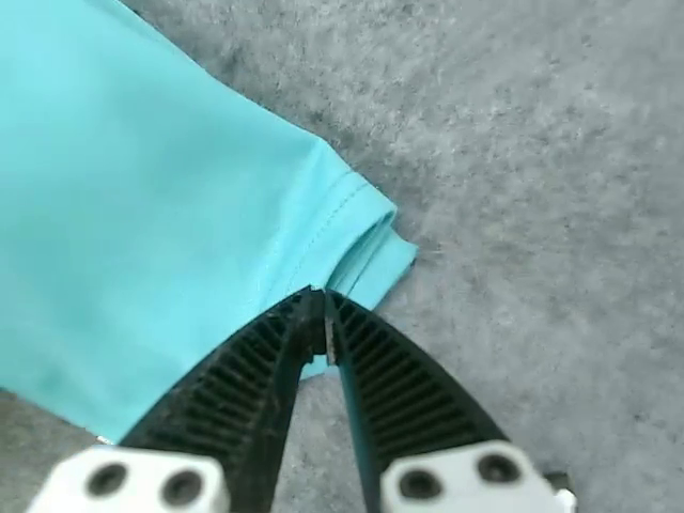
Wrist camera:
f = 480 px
I'd like the distance from the camera to pixel (661,446).
A. 11.0 cm
B. 22.4 cm
B
I'd like the distance from the camera to pixel (472,231).
A. 11.0 cm
B. 18.7 cm
B
I need to know which is nearer the camera, pixel (438,78) or pixel (634,352).
A. pixel (438,78)
B. pixel (634,352)
A
Distance of pixel (320,65) from the lens?
A. 16.6 cm
B. 24.7 cm
C. 11.2 cm
D. 7.5 cm
A
How far does pixel (400,32) lie from the point of view of this shot?
A. 66.5 cm
B. 8.0 cm
C. 32.8 cm
D. 16.2 cm
D
Would pixel (580,412) be more than 10 cm from the camera in this shot?
A. No
B. Yes
B
